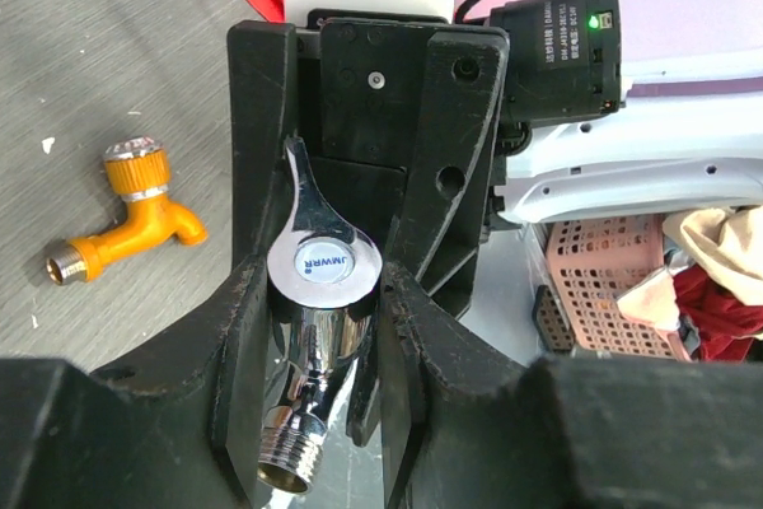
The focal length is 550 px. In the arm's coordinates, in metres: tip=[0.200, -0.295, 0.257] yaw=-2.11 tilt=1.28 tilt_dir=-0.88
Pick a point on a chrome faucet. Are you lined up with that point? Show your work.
Chrome faucet: pixel (324, 261)
Going straight down, the gripper lands at: (4, 310)
Gap right in the picture ≈ -0.009 m (measured in the arm's xy plane; from this camera angle, the point appears right of the landing spot)
Gap up in the picture ≈ 0.001 m
Picture right, in the arm's axes = (cos(yaw), sin(yaw)) = (cos(-2.11), sin(-2.11)) = (-0.513, -0.858)
Picture up, in the arm's axes = (-sin(yaw), cos(yaw)) = (0.858, -0.513)
Move = gap right * picture right + gap up * picture up = -0.009 * (-0.513, -0.858) + 0.001 * (0.858, -0.513) = (0.005, 0.007) m
Target = tip + move = (0.200, -0.295) + (0.005, 0.007) = (0.205, -0.288) m
Length of the move = sqrt(0.005^2 + 0.007^2) = 0.009 m
Lined up (within 0.02 m)? 0.009 < 0.02, so yes
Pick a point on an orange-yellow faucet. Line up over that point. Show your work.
Orange-yellow faucet: pixel (137, 166)
Going straight down, the gripper lands at: (4, 310)
Gap right in the picture ≈ 0.052 m
Gap up in the picture ≈ 0.089 m
Picture right, in the arm's axes = (cos(yaw), sin(yaw)) = (cos(-2.11), sin(-2.11)) = (-0.513, -0.858)
Picture up, in the arm's axes = (-sin(yaw), cos(yaw)) = (0.858, -0.513)
Move = gap right * picture right + gap up * picture up = 0.052 * (-0.513, -0.858) + 0.089 * (0.858, -0.513) = (0.050, -0.090) m
Target = tip + move = (0.200, -0.295) + (0.050, -0.090) = (0.250, -0.385) m
Length of the move = sqrt(0.050^2 + (-0.090)^2) = 0.103 m
Lined up already (within 0.02 m)? 0.103 >= 0.02, so no
